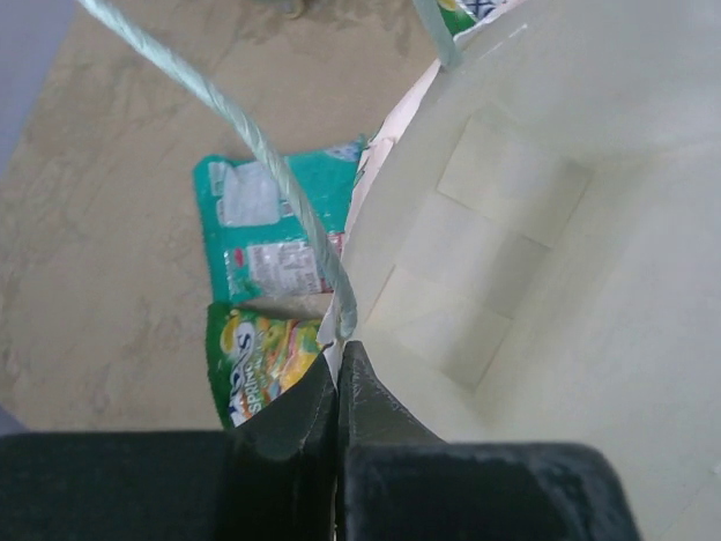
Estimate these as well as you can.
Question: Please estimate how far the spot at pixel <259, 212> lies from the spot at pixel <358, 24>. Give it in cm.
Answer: Roughly 18.7 centimeters.

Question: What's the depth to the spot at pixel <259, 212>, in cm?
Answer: Approximately 38.8 centimeters.

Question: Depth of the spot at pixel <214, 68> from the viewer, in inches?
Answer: It's about 17.0 inches away.

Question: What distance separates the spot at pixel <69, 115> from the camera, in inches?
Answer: Around 18.7 inches.

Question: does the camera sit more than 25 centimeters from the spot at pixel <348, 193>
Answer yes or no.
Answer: Yes.

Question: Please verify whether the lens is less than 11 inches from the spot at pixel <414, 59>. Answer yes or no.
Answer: No.

